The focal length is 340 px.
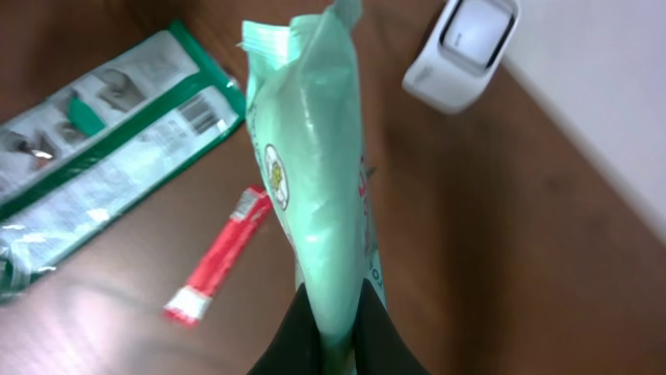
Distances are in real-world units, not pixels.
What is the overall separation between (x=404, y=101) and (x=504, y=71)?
0.562 feet

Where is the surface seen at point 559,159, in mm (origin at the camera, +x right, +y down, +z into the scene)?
(335, -38, 488)

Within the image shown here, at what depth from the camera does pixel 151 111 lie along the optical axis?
1.138 feet

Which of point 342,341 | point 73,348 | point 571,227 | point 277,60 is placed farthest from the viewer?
point 571,227

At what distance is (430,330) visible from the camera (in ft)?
1.332

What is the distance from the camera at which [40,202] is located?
12.44 inches

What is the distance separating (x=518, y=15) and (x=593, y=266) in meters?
0.363

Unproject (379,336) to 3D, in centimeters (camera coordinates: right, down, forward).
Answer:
(1.0, 3.0, 6.6)

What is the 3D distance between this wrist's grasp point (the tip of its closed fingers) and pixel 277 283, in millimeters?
291

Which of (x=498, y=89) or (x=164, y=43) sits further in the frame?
(x=498, y=89)

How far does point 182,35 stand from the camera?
373 mm

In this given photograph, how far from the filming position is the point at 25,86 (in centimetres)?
33.7

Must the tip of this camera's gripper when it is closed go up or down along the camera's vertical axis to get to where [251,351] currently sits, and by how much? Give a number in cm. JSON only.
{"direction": "down", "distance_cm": 14.0}

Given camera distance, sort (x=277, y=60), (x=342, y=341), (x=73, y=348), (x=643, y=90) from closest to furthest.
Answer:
1. (x=342, y=341)
2. (x=277, y=60)
3. (x=73, y=348)
4. (x=643, y=90)

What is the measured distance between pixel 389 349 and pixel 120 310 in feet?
1.182

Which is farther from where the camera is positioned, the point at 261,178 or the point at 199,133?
the point at 261,178

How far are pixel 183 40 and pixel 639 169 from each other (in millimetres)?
627

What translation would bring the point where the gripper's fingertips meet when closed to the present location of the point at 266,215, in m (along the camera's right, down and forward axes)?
(-0.070, -0.002, 0.281)

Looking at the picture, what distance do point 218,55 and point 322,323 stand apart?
0.384 m

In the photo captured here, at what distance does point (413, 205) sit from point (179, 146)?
0.914 feet

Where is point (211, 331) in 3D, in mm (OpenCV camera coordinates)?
(-123, 151, 348)

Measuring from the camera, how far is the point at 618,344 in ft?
1.545

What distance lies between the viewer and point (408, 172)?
1.400 feet

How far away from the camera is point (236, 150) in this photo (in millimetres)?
379

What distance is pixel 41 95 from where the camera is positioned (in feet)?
1.115

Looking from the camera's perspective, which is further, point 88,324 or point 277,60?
point 88,324

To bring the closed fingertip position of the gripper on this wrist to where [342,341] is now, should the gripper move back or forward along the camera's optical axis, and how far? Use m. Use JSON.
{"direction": "back", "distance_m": 0.021}
